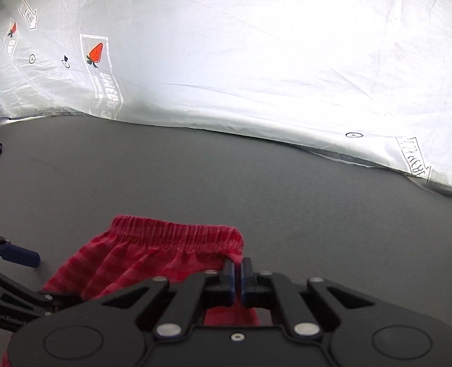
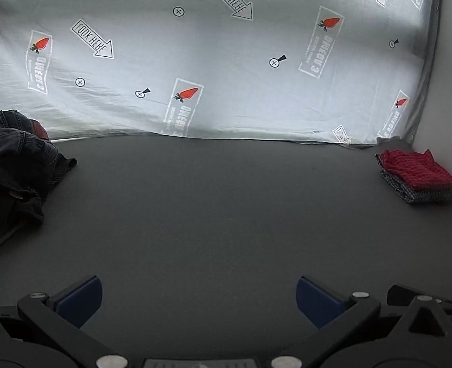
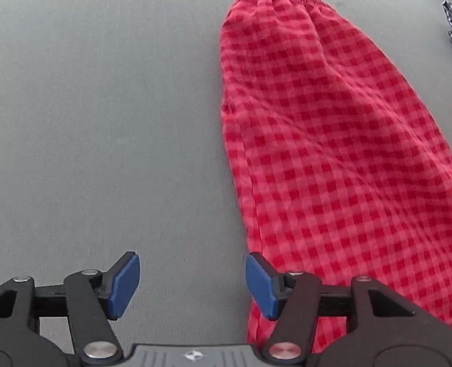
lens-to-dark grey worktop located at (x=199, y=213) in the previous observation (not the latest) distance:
63 cm
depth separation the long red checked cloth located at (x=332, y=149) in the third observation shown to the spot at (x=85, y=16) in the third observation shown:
4 cm
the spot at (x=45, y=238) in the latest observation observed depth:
19 cm
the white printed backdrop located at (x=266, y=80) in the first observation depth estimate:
30 cm
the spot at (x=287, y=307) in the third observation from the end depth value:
6 cm
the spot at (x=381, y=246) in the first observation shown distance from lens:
23 cm
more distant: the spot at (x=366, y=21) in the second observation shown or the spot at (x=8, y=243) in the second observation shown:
The spot at (x=366, y=21) in the second observation shown
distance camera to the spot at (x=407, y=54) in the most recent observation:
35 cm
